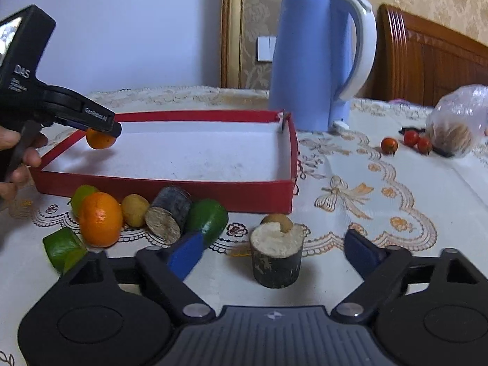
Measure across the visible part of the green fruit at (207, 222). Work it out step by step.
Actual size: about 3.0 cm
Edge pixels: (189, 209), (221, 232)
Size in the image = sqrt((221 - 189)^2 + (232 - 209)^2) = 39 px
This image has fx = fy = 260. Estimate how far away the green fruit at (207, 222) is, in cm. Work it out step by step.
Depth = focal length * actual size / size in the image = 260 * 3.0 / 39 = 20.0 cm
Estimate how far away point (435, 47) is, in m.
0.917
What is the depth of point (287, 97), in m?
0.409
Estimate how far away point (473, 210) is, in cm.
24.1
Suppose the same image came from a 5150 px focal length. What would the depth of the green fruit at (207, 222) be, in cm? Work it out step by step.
Depth = focal length * actual size / size in the image = 5150 * 3.0 / 39 = 396.2 cm
